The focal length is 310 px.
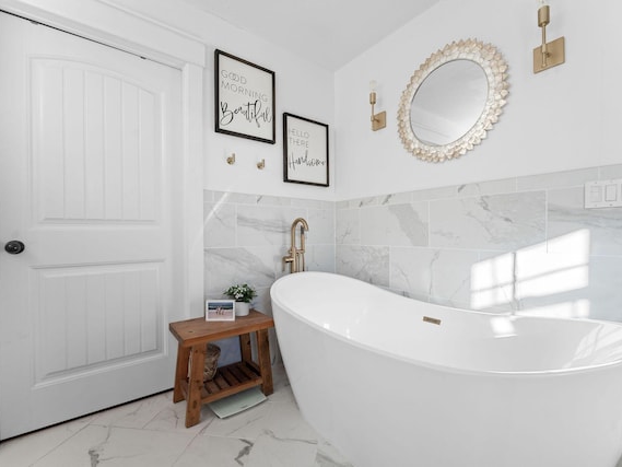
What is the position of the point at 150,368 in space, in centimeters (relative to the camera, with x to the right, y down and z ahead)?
(-86, 73, 170)

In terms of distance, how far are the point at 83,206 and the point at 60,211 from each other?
0.29 ft

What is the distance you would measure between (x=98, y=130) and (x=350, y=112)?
62.2 inches

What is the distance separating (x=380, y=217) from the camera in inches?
80.2

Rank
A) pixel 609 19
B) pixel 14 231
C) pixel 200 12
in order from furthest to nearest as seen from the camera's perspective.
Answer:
pixel 200 12
pixel 14 231
pixel 609 19

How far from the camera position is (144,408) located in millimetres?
1576

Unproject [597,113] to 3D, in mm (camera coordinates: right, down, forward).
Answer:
(1116, -467, 1132)

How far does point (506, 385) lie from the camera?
2.23 feet

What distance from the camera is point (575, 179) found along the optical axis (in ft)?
3.90

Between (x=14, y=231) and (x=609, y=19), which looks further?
(x=14, y=231)

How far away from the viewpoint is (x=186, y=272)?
1.75 metres

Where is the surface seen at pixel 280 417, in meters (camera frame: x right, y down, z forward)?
(-0.14, 0.88, 1.47)

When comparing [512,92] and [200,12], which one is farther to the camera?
[200,12]

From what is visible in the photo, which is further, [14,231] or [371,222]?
[371,222]

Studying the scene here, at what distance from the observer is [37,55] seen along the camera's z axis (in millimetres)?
1410

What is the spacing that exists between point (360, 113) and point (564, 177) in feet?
4.49

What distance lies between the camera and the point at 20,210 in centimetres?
138

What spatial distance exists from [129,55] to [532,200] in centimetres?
209

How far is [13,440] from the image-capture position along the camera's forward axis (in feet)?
4.48

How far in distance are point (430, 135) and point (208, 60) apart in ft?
4.49

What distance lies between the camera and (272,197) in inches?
81.3

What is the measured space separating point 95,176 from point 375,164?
1605 millimetres

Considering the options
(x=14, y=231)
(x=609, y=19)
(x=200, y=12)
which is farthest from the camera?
(x=200, y=12)
